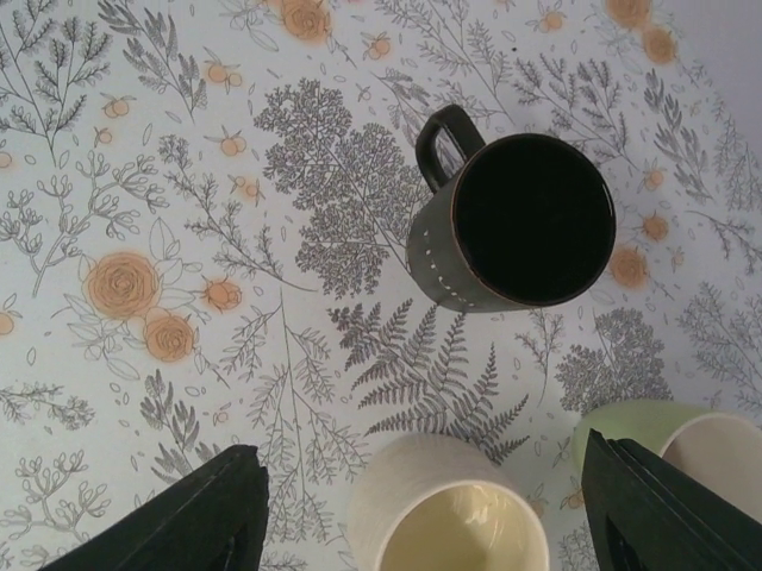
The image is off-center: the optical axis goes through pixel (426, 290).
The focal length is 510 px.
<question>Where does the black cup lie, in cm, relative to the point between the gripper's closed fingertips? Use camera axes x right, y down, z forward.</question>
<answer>(5.2, -7.0, 22.2)</answer>
